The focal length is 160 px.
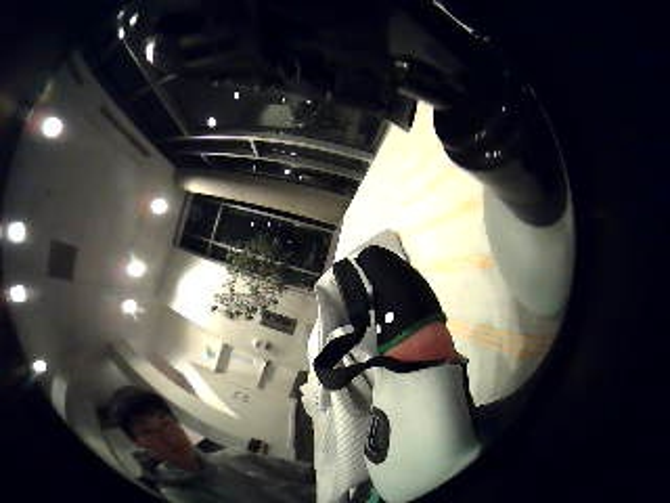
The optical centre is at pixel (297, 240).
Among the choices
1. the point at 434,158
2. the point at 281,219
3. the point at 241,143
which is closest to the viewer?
the point at 434,158

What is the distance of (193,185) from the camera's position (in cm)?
278.0

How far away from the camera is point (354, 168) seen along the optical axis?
2464 mm

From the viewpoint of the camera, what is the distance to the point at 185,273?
3198 millimetres

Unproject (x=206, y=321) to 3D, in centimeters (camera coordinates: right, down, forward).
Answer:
(-188.4, 168.7, 284.5)

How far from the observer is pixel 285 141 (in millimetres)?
2089

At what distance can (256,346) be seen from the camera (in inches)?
102.39

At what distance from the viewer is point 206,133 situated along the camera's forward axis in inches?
81.04

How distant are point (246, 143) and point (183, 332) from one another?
4.038m

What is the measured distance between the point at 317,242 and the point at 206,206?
2985 millimetres

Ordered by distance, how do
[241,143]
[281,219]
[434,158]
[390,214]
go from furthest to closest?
1. [281,219]
2. [241,143]
3. [390,214]
4. [434,158]

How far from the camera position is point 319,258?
3.627 metres

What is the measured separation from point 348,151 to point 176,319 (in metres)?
4.656

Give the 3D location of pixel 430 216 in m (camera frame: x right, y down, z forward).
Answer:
(0.195, -0.035, 0.194)

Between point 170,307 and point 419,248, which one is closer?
point 419,248

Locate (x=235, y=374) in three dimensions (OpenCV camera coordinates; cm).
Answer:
(-125.2, 271.9, 254.1)

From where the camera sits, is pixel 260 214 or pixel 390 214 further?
pixel 260 214

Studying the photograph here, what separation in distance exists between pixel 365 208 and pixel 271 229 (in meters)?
3.226

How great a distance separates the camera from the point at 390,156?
0.416 meters

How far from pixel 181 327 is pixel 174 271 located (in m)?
1.318

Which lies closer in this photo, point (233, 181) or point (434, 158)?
point (434, 158)

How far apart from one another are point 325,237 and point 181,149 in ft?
12.119

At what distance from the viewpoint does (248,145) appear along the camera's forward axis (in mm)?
2443
